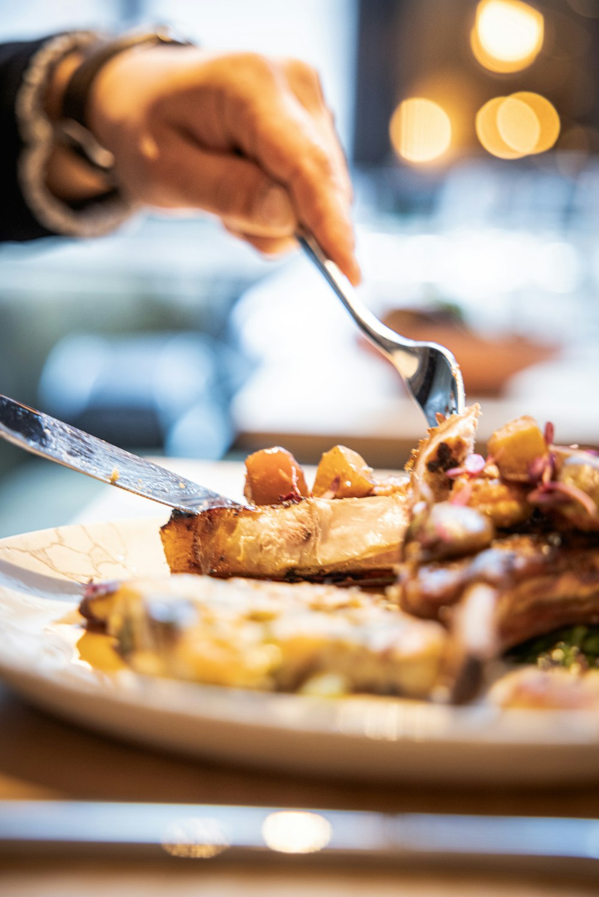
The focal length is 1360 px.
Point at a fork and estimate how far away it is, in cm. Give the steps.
Location: (401, 352)
Edge pixels: (298, 235), (460, 413)
Size in pixels = sqrt((460 - 298)**2 + (413 - 235)**2) = 241 px
Actual size ~ 8.8 cm
Distance from the camera = focal length * actual size / size in pixels = 1360 * 8.8 / 241 = 49.7 cm
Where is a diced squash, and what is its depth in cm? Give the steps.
Location: (517, 447)
Edge pixels: (505, 478), (530, 416)
Size in pixels = sqrt((530 - 505)**2 + (478 - 416)**2) = 67 px
Actual size ~ 1.9 cm
Distance from the camera = focal length * actual size / size in pixels = 1360 * 1.9 / 67 = 38.6 cm
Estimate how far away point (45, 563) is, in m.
0.42
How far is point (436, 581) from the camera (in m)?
0.36
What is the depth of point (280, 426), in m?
0.71
